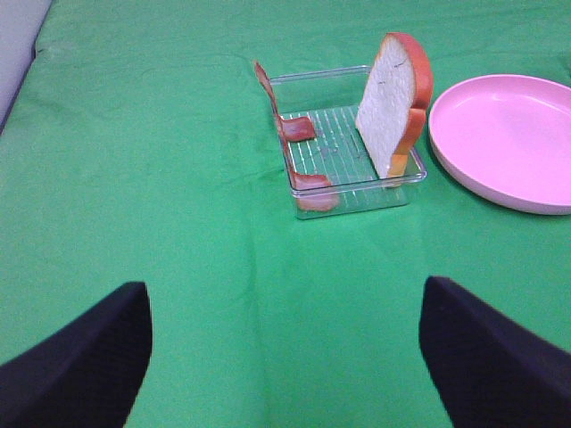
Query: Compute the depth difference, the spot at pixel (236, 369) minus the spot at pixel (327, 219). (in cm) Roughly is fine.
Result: about -10 cm
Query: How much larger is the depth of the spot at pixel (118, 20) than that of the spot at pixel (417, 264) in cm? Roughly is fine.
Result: about 32 cm
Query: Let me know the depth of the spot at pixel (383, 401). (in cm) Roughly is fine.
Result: about 34 cm
